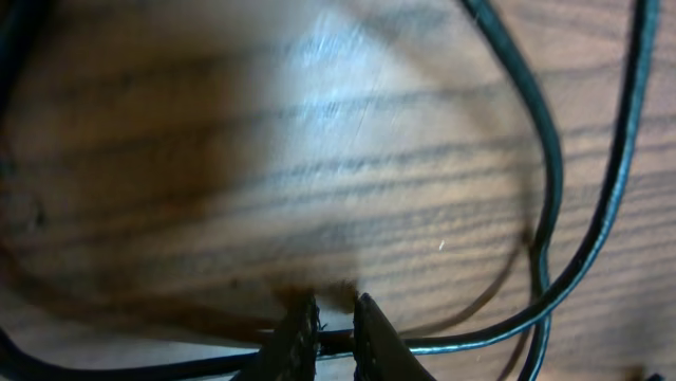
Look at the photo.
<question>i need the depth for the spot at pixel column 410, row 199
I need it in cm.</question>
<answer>Maybe 9.8 cm.</answer>
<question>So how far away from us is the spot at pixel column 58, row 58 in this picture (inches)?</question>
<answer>Looks like 2.6 in.</answer>
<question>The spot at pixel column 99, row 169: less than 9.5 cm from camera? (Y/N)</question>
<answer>Y</answer>
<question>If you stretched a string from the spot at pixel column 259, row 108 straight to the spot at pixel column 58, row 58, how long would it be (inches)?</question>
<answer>I'd say 1.5 in.</answer>
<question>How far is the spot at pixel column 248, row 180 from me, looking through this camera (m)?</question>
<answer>Estimated at 0.083 m.</answer>
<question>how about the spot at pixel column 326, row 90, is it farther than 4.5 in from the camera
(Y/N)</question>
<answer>N</answer>
